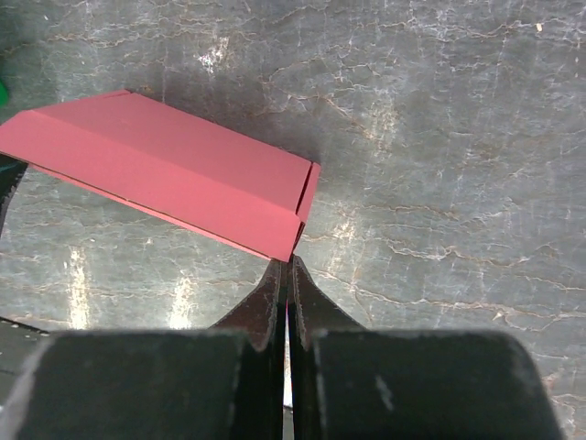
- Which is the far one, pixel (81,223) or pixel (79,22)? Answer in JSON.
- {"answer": "pixel (81,223)"}
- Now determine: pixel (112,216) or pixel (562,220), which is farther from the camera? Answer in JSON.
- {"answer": "pixel (112,216)"}
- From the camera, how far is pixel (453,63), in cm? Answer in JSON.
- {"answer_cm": 18.9}
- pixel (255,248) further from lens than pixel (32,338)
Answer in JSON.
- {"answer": false}
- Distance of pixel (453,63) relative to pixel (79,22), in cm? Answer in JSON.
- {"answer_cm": 21.2}
